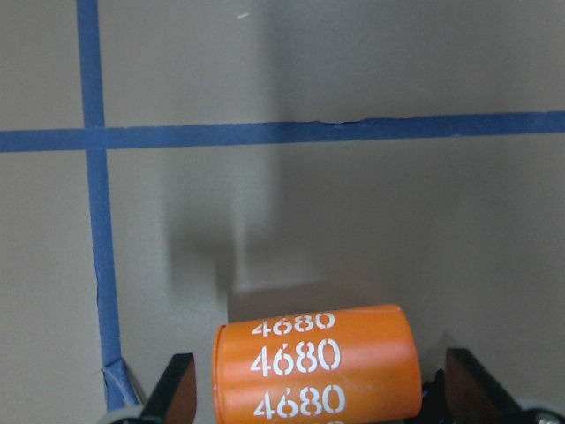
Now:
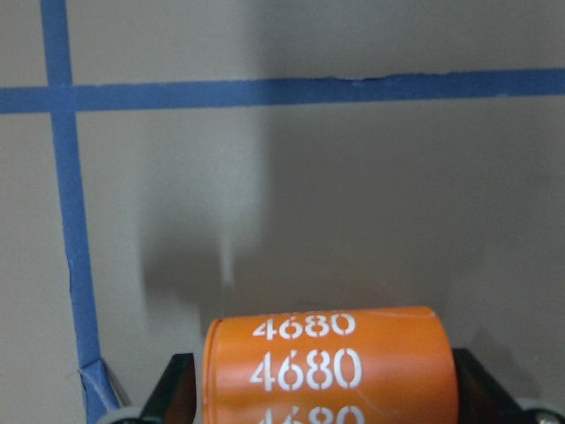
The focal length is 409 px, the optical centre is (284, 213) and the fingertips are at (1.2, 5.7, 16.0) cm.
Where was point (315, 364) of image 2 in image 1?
[302, 353]
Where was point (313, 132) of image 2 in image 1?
[302, 165]
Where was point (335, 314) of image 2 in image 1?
[319, 314]
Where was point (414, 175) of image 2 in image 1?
[385, 200]
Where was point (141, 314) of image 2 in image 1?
[158, 320]
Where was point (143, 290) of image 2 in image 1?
[160, 299]
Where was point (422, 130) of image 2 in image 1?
[391, 163]
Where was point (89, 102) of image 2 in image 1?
[118, 141]
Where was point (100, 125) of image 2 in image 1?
[127, 160]
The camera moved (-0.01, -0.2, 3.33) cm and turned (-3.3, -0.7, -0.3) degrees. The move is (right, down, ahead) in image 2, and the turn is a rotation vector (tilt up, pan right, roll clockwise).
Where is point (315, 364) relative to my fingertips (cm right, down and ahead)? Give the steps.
In image 1: (302, 353)
Lens distortion: small
With the camera's turn undone = (302, 353) rotated by (3.3, 0.7, 0.3) degrees = (306, 327)
Disparity in y = 327 - 364 = -37 px
Pixels from centre = 327 - 213 = 114 px
Depth = (focal length * move down - pixels from centre * move ahead) / disparity = (409 * (-0.2) - 114 * 3.33) / (-37) = (-81.8 - 379.62) / (-37) = -461.42 / (-37) = 12.5 cm
Right of the camera = (x - centre x) * depth / focal length = (315 - 284) * 12.5 / 409 = 0.9 cm
Down from the camera = (y - centre y) * depth / focal length = (364 - 213) * 12.5 / 409 = 4.6 cm
Offset = (right, down, depth) - fingertips = (0.9, 4.6, 12.5) - (1.2, 5.7, 16.0) = (-0.3, -1.1, -3.5) cm
Between the fingers? maybe
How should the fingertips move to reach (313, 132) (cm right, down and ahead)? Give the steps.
In image 1: (302, 165)
Lens distortion: small
With the camera's turn undone = (302, 165) rotated by (3.3, 0.7, 0.3) degrees = (308, 141)
Disparity in y = 141 - 132 = 9 px, too small to triangulate
Depth by eye ≈ 16.2 cm
Right of the camera = (x - centre x) * depth / focal length = (313 - 284) * 16.2 / 409 = 1.1 cm
Down from the camera = (y - centre y) * depth / focal length = (132 - 213) * 16.2 / 409 = -3.2 cm
Offset = (right, down, depth) - fingertips = (1.1, -3.2, 16.2) - (1.2, 5.7, 16.0) = (-0.1, -8.9, 0.2) cm
Between the fingers? no
